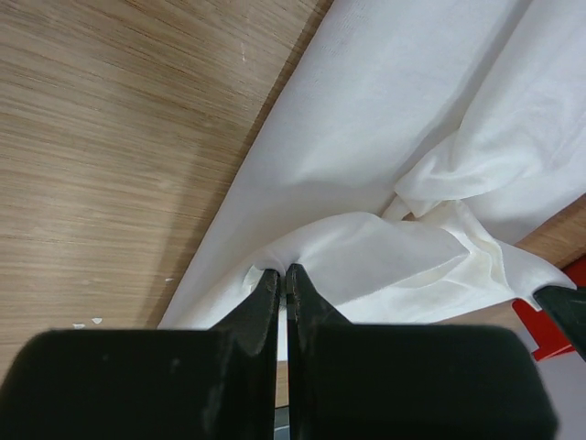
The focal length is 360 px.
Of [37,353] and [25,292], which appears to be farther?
[25,292]

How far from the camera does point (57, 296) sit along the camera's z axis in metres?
0.178

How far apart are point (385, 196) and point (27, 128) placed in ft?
0.521

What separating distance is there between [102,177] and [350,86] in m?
0.100

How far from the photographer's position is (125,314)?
0.693 ft

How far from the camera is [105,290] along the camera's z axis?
0.187 meters

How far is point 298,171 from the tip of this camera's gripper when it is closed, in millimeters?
42

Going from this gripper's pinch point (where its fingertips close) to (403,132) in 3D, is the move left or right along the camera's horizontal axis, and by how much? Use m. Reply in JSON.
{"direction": "right", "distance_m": 0.054}

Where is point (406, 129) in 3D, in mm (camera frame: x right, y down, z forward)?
(52, -42, 164)

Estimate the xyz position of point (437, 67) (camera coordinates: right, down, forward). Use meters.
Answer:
(0.058, -0.063, 0.146)

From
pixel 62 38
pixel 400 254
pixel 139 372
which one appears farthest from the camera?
pixel 400 254

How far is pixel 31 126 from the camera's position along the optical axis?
0.368 feet

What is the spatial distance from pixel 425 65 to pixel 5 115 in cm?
14.7

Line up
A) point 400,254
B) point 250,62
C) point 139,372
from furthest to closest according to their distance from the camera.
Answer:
1. point 400,254
2. point 250,62
3. point 139,372

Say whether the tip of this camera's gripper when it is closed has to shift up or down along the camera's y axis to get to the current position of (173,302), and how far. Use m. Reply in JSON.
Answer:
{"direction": "down", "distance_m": 0.029}

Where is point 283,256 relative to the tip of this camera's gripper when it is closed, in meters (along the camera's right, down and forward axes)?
(-0.001, -0.004, 0.006)

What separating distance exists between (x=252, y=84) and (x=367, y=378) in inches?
4.51

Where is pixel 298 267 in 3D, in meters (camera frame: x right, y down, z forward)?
(0.002, 0.017, 0.135)

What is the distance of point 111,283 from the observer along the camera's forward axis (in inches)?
7.25

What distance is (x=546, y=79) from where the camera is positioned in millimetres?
154

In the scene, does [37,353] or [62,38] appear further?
[62,38]

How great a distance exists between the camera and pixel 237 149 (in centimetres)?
14.5

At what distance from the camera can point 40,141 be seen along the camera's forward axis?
0.116 m

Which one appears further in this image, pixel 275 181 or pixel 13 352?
pixel 13 352

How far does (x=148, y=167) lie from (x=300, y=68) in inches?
2.67

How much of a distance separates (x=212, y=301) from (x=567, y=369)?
2.545ft

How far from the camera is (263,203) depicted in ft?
0.553
